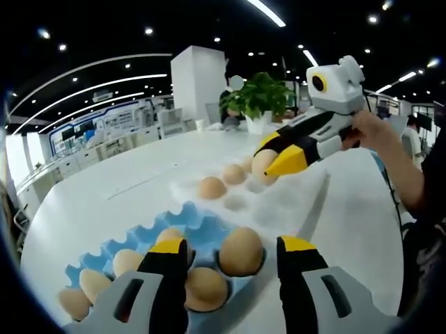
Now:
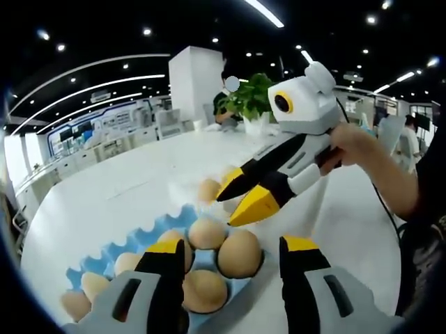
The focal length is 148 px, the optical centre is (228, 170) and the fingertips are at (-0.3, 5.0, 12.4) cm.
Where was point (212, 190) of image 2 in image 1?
[213, 187]
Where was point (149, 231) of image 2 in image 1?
[149, 228]
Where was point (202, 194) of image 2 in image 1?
[203, 191]
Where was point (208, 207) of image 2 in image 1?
[209, 204]
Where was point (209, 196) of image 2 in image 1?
[210, 193]
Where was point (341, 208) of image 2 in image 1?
[347, 203]
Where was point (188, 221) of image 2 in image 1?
[189, 218]
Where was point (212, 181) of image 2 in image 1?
[213, 179]
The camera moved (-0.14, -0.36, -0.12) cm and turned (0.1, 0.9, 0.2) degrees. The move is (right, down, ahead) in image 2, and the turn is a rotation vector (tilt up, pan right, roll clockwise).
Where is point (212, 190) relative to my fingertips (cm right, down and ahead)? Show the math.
In image 1: (213, 187)
Lens distortion: small
With the camera's turn undone = (213, 187) rotated by (-0.1, -0.9, -0.2) degrees = (211, 187)
Shift in y = 187 − 190 = -3 px, too small to triangulate
Depth by eye ≈ 21.5 cm
Right of the camera = (x − centre x) × depth / focal length = (212 − 228) × 21.5 / 148 = -2.3 cm
Down from the camera = (y − centre y) × depth / focal length = (190 − 170) × 21.5 / 148 = 2.9 cm
Offset = (right, down, depth) − fingertips = (-2.3, 2.9, 21.5) − (-0.3, 5.0, 12.4) = (-2.0, -2.1, 9.1) cm
Would closing now pinch that exact spot? no
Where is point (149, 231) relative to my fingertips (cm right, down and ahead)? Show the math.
In image 1: (149, 228)
Lens distortion: too large to triangulate
Depth by eye ≈ 16.6 cm
Right of the camera ≈ -10.6 cm
Down from the camera ≈ 8.2 cm
Offset = (right, down, depth) − fingertips = (-10.6, 8.2, 16.6) − (-0.3, 5.0, 12.4) = (-10.3, 3.2, 4.2) cm
Would closing now pinch that exact spot? no
